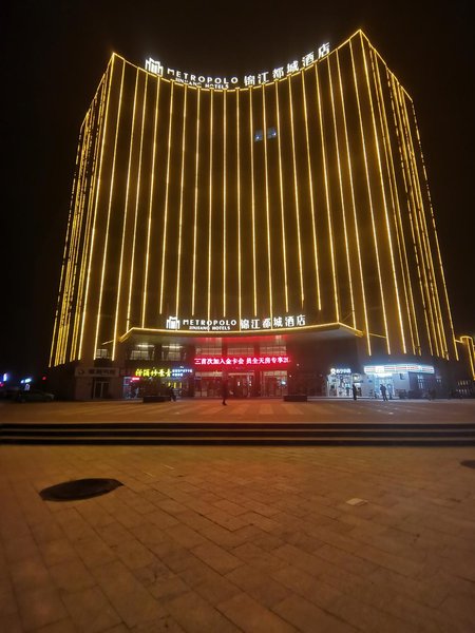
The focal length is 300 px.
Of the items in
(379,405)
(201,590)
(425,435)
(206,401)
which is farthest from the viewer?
(206,401)

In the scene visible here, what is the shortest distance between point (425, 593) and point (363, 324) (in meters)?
37.2

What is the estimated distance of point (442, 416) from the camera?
14562mm

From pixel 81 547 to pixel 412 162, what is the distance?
64290 millimetres

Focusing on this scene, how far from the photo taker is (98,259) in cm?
3816

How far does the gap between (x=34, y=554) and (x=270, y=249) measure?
44.5 metres

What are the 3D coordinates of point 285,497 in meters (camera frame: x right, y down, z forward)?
(0.87, 3.26, 5.38)

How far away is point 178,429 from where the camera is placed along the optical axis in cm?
1127

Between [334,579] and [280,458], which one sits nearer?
[334,579]

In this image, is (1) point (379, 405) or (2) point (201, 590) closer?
(2) point (201, 590)

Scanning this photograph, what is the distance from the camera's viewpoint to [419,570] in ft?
10.6

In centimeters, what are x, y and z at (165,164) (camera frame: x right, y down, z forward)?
(-1146, -2417, 4734)

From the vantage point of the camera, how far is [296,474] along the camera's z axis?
6777 mm

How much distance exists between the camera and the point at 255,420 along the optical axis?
12.8 meters

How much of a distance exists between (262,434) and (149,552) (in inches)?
294

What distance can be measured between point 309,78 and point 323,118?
10.5 meters

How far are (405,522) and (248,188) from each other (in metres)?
51.0

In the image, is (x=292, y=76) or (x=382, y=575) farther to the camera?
(x=292, y=76)

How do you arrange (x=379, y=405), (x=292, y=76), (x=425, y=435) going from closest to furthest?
(x=425, y=435) → (x=379, y=405) → (x=292, y=76)

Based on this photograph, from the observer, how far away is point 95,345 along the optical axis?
119 feet

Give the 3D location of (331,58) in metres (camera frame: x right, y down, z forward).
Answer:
(15.57, -42.54, 49.25)

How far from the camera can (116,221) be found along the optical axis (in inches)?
1597

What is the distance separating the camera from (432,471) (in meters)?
6.96
